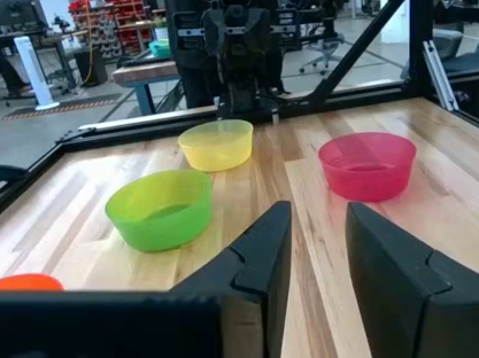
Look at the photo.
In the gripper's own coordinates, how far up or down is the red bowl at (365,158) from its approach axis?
down 4.9 inches
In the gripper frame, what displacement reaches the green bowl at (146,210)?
left 7.5 inches, then down 6.5 inches, then forward 12.3 inches
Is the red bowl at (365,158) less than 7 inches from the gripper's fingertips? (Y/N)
N
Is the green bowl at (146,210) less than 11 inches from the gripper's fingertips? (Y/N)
N
